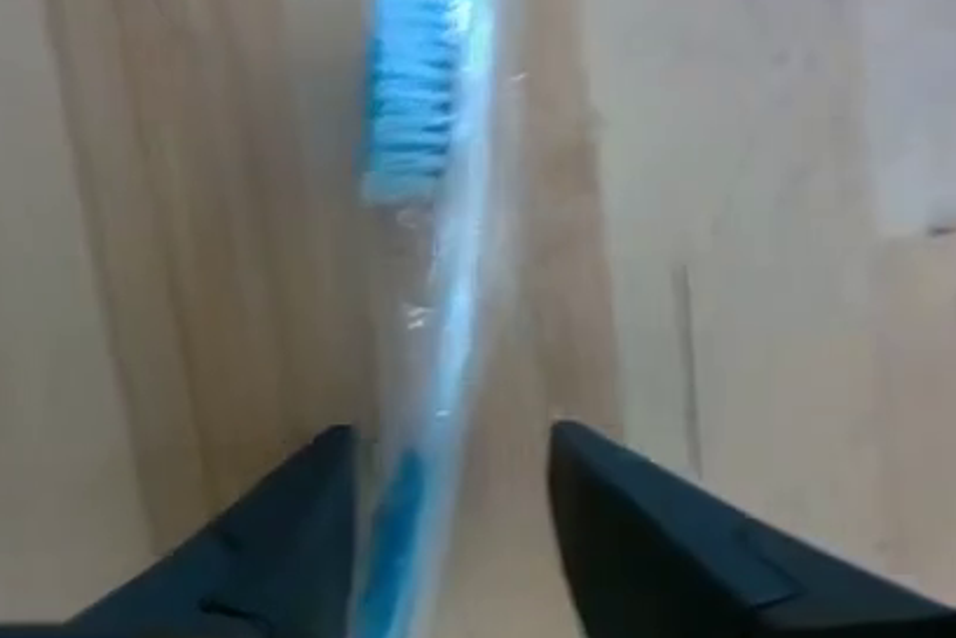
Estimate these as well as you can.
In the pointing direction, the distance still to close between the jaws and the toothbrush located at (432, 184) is 0.009 m.
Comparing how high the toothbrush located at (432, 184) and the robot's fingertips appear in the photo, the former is higher.
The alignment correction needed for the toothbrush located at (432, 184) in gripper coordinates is 0.005 m left and 0.038 m up.
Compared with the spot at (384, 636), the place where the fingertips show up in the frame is higher.
